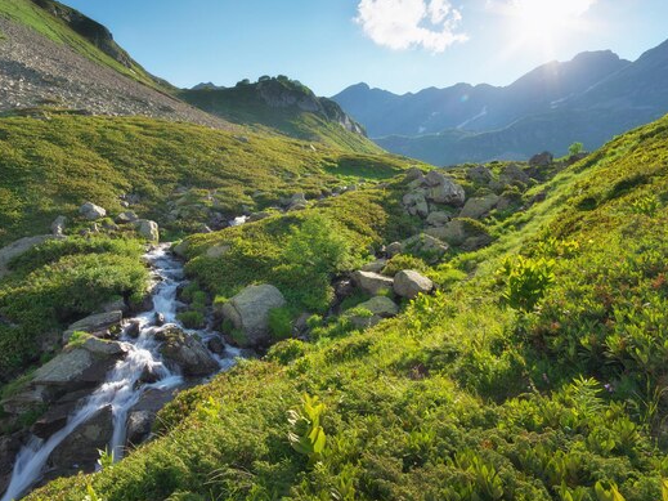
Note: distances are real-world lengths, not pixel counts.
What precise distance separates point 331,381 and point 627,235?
9880 mm

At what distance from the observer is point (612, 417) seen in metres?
6.32

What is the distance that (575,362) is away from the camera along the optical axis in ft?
25.9

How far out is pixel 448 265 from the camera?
21630mm

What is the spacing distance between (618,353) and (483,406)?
257cm

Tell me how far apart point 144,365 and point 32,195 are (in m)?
23.0

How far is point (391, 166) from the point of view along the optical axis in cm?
7396

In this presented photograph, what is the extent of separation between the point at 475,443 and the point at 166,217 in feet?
102

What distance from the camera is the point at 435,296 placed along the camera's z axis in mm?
17443

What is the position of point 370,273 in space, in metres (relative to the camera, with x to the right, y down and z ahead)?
(1.84, 1.20, 21.37)

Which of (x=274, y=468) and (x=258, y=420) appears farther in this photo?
(x=258, y=420)

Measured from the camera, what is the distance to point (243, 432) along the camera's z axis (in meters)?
7.71

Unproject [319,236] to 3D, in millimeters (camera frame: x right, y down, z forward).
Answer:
(-886, -854, 24280)

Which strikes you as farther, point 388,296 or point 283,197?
point 283,197

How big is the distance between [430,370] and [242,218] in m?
27.7

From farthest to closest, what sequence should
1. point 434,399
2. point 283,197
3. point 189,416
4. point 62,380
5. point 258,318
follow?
point 283,197, point 258,318, point 62,380, point 189,416, point 434,399

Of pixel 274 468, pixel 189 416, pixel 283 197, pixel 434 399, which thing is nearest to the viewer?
pixel 274 468

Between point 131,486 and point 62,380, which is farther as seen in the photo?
point 62,380

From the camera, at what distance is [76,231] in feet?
85.2

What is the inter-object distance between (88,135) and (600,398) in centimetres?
5083

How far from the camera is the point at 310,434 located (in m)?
6.71

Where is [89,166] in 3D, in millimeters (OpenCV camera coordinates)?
(-22928, -7844, 36846)

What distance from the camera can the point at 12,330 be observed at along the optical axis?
16.2m
